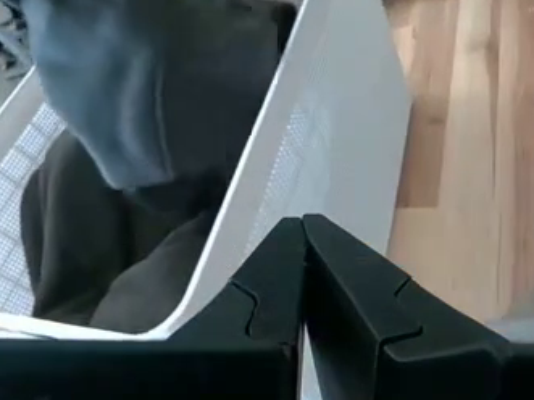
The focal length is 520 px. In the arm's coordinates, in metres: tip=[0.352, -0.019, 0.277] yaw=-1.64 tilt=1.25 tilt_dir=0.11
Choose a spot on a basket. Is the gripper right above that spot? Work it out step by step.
Basket: pixel (287, 158)
Spot straight below the gripper: below the image
Gap right in the image ≈ -0.046 m
Gap up in the image ≈ 0.146 m
Image right, in the arm's axes = (cos(yaw), sin(yaw)) = (cos(-1.64), sin(-1.64)) = (-0.069, -0.998)
Image up, in the arm's axes = (-sin(yaw), cos(yaw)) = (0.998, -0.069)
Move = gap right × image right + gap up × image up = -0.046 × (-0.069, -0.998) + 0.146 × (0.998, -0.069) = (0.149, 0.036) m
New position = tip + move = (0.352, -0.019) + (0.149, 0.036) = (0.501, 0.017) m
Distance to move = √(0.149² + 0.036²) = 0.153 m
Lined up (within 0.02 m)? 0.153 ≥ 0.02, so no
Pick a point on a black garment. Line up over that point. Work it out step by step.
Black garment: pixel (107, 29)
Spot straight below the gripper: below the image
Gap right in the image ≈ -0.104 m
Gap up in the image ≈ 0.184 m
Image right, in the arm's axes = (cos(yaw), sin(yaw)) = (cos(-1.64), sin(-1.64)) = (-0.069, -0.998)
Image up, in the arm's axes = (-sin(yaw), cos(yaw)) = (0.998, -0.069)
Move = gap right × image right + gap up × image up = -0.104 × (-0.069, -0.998) + 0.184 × (0.998, -0.069) = (0.191, 0.091) m
New position = tip + move = (0.352, -0.019) + (0.191, 0.091) = (0.543, 0.072) m
Distance to move = √(0.191² + 0.091²) = 0.212 m
Lined up before the move (within 0.02 m)? 0.212 ≥ 0.02, so no
